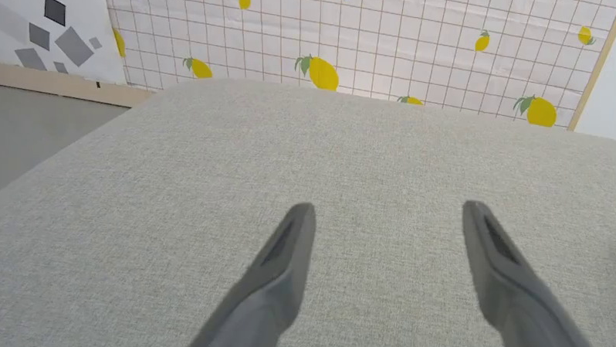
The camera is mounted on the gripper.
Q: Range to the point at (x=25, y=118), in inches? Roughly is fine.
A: 48 inches.
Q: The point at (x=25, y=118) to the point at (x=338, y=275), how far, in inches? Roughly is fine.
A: 51 inches.
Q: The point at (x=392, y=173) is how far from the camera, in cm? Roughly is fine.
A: 33 centimetres.
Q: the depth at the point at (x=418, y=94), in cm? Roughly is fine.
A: 97 centimetres.
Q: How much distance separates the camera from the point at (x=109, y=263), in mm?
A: 262 millimetres.
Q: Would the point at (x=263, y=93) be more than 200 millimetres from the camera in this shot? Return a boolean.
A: True
